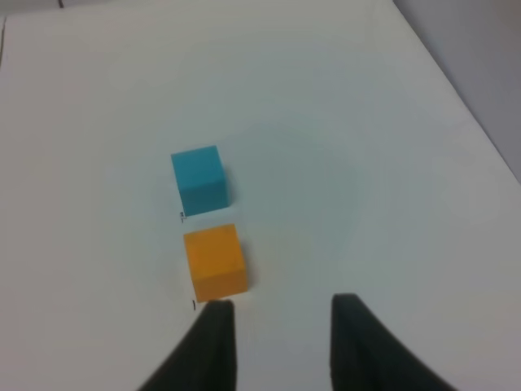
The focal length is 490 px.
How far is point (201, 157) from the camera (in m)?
0.433
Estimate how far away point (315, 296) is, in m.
0.399
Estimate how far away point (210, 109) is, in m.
0.537
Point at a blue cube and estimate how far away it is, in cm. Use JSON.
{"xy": [198, 167], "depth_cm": 42.6}
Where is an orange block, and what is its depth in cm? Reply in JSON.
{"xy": [216, 261], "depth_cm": 36.9}
